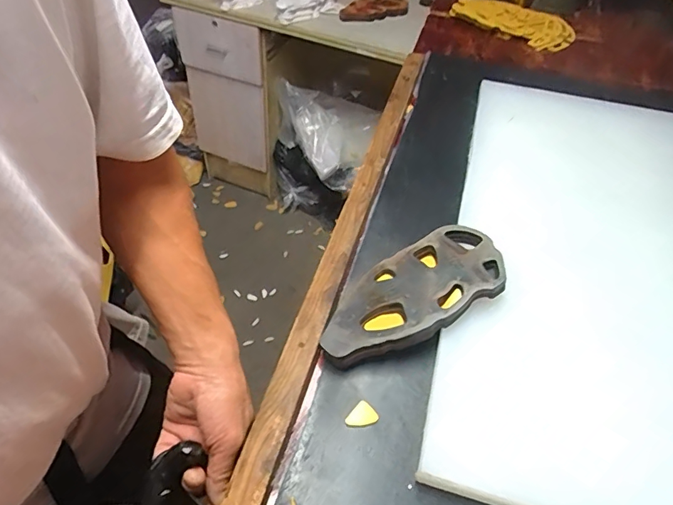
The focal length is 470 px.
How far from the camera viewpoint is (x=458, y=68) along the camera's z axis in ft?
2.98

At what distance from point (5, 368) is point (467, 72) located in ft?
2.84

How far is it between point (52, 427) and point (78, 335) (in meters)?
0.07

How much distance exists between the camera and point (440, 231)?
21.97 inches

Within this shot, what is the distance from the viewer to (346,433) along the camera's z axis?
44.7 cm

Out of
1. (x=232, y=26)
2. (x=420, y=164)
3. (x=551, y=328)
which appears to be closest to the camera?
(x=420, y=164)

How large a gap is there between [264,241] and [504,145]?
3.709ft

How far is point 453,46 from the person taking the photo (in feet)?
3.33

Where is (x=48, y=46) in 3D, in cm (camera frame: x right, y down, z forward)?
(-14.8, -10.6, 24.2)

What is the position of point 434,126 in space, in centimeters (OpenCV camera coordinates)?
(15.8, -20.2, 75.7)

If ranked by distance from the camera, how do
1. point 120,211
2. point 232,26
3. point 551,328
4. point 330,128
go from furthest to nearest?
point 330,128 → point 232,26 → point 551,328 → point 120,211

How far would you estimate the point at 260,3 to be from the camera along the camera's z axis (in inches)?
53.50

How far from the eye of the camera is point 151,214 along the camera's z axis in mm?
401

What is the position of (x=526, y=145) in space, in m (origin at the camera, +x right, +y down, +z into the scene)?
(0.334, -0.189, 0.826)

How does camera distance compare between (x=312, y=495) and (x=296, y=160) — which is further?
(x=296, y=160)

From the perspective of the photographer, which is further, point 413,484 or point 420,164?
point 420,164

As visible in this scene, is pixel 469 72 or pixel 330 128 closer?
pixel 469 72

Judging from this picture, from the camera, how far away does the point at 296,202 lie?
6.076 feet

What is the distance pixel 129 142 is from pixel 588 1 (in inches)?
55.64

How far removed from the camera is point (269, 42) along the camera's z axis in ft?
4.75

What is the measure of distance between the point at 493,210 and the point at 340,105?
83.1 centimetres

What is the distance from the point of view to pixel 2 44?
22.7 cm

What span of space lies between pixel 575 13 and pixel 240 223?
4.241 feet
